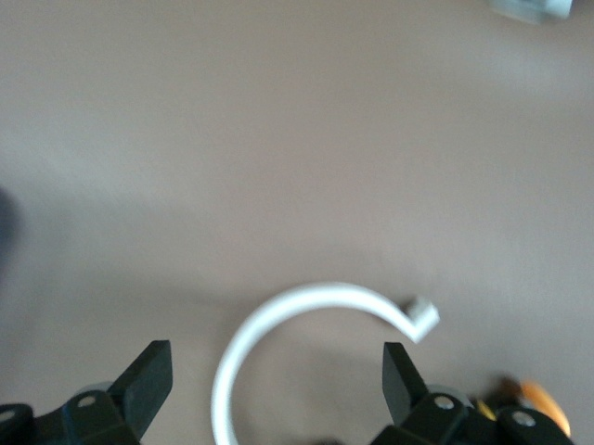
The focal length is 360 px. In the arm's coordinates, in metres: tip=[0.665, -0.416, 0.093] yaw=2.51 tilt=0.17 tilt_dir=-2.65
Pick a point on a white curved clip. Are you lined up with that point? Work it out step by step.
White curved clip: at (270, 313)
Spot straight below the gripper: (276, 326)
Gap right in the image ≈ -0.004 m
Gap up in the image ≈ 0.009 m
Image right, in the arm's axes = (cos(yaw), sin(yaw)) = (cos(2.51), sin(2.51)) = (-0.807, 0.590)
Image up, in the arm's axes = (-sin(yaw), cos(yaw)) = (-0.590, -0.807)
Move = gap right × image right + gap up × image up = -0.004 × (-0.807, 0.590) + 0.009 × (-0.590, -0.807) = (-0.002, -0.010) m
Target = tip + move = (0.665, -0.416) + (-0.002, -0.010) = (0.663, -0.426) m
Length of the move = √((-0.002)² + (-0.010)²) = 0.010 m
Lined up (within 0.02 m)? 0.010 < 0.02, so yes
